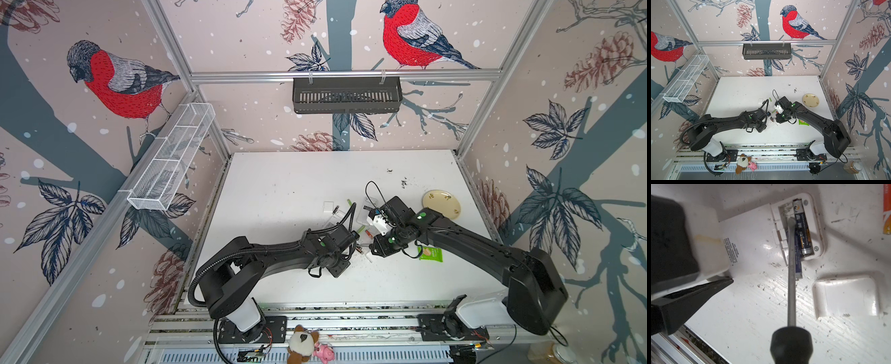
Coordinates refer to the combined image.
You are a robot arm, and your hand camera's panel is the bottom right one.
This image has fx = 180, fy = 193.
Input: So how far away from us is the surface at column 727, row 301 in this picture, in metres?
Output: 0.223 m
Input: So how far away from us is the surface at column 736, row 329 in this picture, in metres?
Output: 0.226 m
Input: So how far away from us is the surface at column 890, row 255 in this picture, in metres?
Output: 0.134 m
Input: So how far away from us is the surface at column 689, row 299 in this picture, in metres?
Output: 0.153 m
